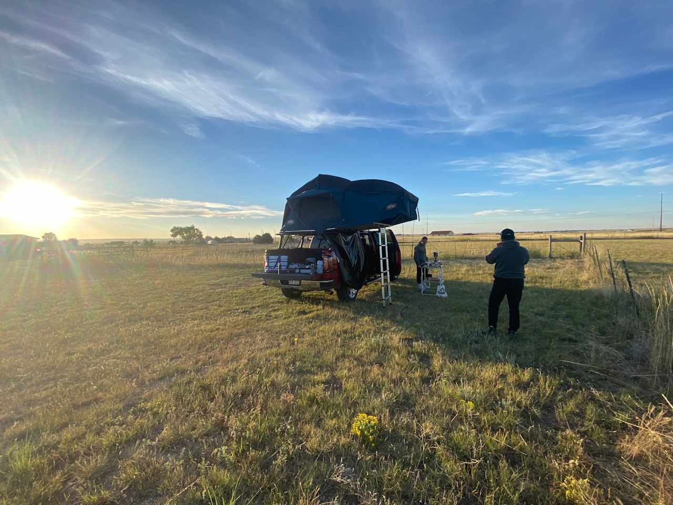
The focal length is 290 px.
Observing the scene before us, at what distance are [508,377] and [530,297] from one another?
5.23 m

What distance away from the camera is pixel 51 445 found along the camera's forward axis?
7.77 ft

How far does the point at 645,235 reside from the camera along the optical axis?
1849 inches

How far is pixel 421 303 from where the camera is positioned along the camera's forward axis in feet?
24.0

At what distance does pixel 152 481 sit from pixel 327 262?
185 inches

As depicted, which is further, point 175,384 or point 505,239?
point 505,239

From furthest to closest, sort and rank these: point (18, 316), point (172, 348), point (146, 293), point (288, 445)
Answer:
point (146, 293) → point (18, 316) → point (172, 348) → point (288, 445)

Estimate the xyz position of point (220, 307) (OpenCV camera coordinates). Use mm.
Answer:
(-2863, 1357, 7250)

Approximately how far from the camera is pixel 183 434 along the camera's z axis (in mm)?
2469

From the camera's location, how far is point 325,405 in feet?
9.29

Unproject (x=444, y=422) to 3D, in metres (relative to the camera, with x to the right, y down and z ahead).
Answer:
(0.93, 1.46, 2.53)

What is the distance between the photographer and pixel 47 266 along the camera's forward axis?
15609mm

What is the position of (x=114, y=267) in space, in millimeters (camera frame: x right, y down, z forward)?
(-11973, 810, 15859)

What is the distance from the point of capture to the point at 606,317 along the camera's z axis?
561 cm

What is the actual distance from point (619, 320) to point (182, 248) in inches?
1417

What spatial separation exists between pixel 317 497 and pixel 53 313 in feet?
26.9

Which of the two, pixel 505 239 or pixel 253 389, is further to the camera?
pixel 505 239

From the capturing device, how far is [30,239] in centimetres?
2398

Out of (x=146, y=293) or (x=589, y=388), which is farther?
(x=146, y=293)

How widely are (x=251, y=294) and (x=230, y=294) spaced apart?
648 millimetres

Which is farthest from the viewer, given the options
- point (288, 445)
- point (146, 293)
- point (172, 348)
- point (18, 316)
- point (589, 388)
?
point (146, 293)

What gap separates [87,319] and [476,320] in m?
8.13

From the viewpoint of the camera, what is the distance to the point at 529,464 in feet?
6.93
